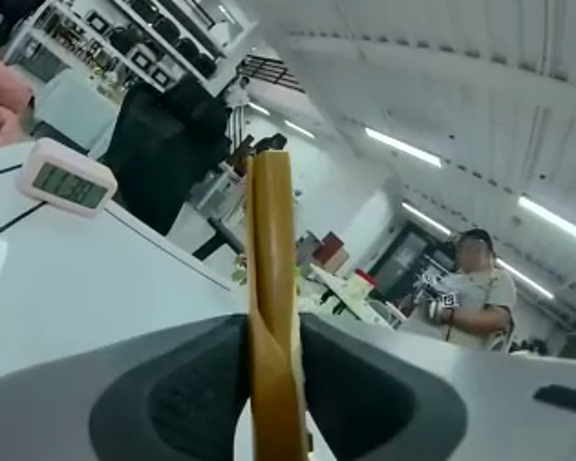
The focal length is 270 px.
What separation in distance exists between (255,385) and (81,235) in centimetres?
37.8

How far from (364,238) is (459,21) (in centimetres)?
389.6

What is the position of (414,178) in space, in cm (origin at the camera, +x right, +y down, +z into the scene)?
(238.8, -93.2, 491.0)

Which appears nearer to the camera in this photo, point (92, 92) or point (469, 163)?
point (92, 92)

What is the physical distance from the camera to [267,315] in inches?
4.11

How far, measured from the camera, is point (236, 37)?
3.126 m

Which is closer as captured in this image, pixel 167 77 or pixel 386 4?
pixel 386 4

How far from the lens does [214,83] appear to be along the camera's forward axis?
10.047 feet

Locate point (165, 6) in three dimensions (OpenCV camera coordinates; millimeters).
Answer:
(-1324, -2395, 2219)

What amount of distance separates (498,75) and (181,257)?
2.550 meters

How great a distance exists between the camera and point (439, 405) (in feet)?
0.192

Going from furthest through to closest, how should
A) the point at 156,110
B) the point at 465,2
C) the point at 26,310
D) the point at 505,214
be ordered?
the point at 505,214 → the point at 465,2 → the point at 156,110 → the point at 26,310

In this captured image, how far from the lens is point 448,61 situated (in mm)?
1953

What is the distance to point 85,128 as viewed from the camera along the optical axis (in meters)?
1.778

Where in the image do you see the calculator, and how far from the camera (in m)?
(273, 277), 0.106 m

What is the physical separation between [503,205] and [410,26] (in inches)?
116.40

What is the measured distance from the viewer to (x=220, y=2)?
10.817 ft

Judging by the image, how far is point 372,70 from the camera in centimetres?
296.1
